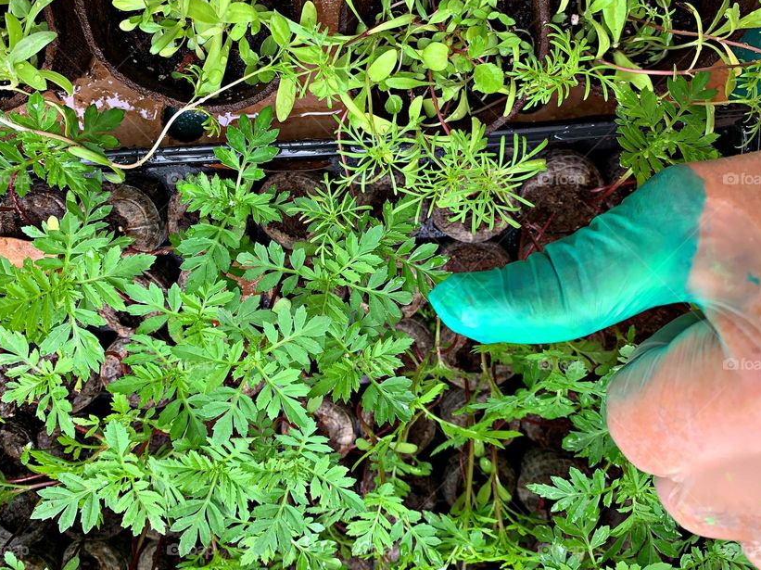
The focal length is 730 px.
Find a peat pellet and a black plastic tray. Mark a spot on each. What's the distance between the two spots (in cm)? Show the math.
Peat pellet: at (561, 194), depth ≈ 28.5 cm
Black plastic tray: at (555, 135), depth ≈ 27.9 cm
Offset in the image plane ≈ 2.2 cm
Depth offset = 28.5 - 27.9 = 0.6 cm
Straight-line distance = √(offset in the image plane² + depth offset²) = √(2.2² + 0.6²) = 2.3 cm
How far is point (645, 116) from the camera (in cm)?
23.3
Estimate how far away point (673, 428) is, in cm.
18.5
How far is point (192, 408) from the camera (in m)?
0.223
